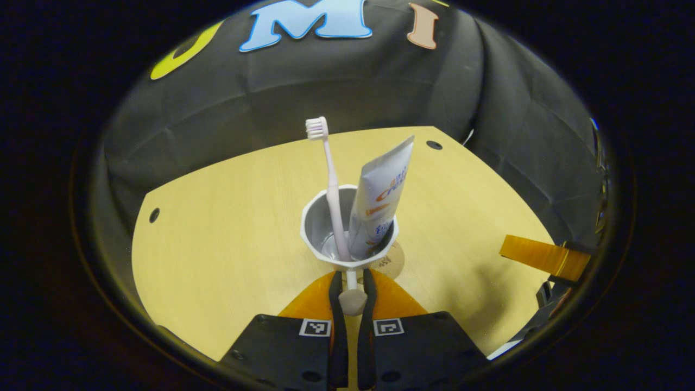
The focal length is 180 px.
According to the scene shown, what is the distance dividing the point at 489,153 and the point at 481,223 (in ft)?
1.585

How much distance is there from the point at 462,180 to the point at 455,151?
0.146 metres

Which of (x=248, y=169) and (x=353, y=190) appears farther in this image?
(x=248, y=169)

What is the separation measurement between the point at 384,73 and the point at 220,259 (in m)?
0.652

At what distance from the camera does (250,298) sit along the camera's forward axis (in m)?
0.171

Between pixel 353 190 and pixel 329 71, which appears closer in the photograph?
pixel 353 190

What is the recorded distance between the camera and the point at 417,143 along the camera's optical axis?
0.434 m

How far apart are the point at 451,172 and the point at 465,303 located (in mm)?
322

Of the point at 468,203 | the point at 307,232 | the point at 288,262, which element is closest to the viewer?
the point at 307,232

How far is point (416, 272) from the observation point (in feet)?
0.683

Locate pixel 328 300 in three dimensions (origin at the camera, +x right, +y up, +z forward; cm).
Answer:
(-1.2, -6.7, 8.6)

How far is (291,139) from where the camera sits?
0.483 m

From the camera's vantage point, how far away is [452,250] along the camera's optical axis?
230mm

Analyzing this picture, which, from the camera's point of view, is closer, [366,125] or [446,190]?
[446,190]

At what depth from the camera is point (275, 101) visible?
1.283 ft

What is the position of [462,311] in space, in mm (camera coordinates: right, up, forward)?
(167, -186, 159)

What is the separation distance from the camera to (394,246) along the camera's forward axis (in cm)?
23.3

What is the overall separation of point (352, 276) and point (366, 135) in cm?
43.0

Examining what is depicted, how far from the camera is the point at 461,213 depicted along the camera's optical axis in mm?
279

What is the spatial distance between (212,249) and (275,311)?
0.158 metres

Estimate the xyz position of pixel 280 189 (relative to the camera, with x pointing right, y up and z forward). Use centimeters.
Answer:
(-12.6, 2.1, 30.8)

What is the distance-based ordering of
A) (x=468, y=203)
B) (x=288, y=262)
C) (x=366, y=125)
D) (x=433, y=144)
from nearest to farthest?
(x=288, y=262) → (x=468, y=203) → (x=433, y=144) → (x=366, y=125)

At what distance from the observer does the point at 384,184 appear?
80 mm
